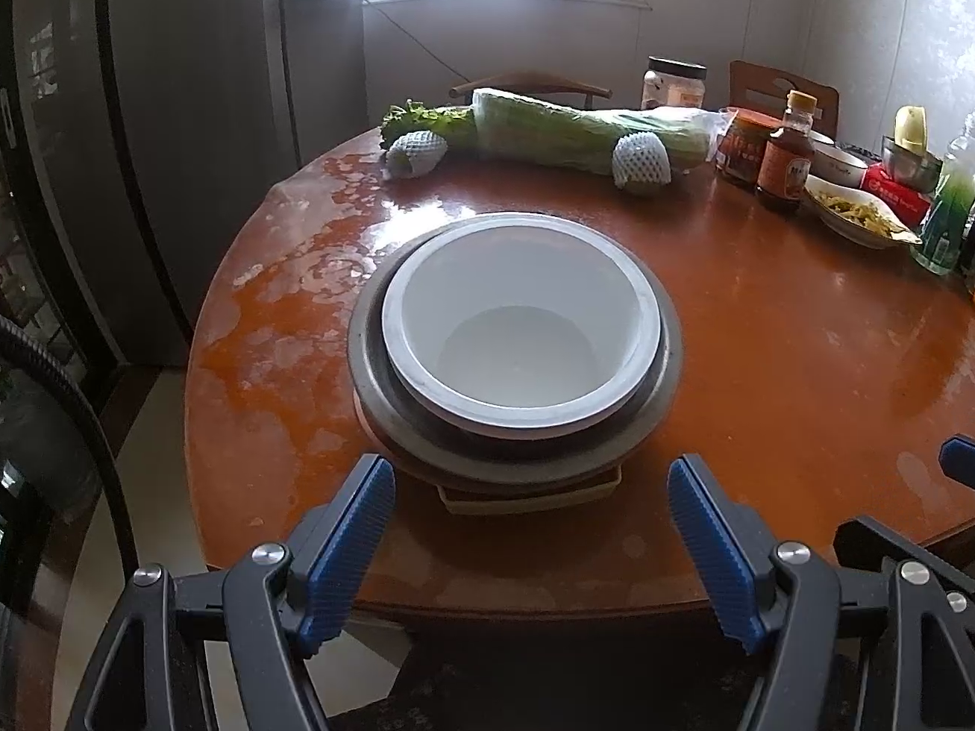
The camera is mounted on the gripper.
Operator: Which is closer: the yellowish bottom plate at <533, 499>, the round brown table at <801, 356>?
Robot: yellowish bottom plate
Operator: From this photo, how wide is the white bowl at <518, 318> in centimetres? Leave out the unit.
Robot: 10.8
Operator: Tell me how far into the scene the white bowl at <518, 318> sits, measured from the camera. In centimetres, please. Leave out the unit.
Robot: 22.2
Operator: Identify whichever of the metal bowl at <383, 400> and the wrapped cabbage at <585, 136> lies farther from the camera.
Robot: wrapped cabbage
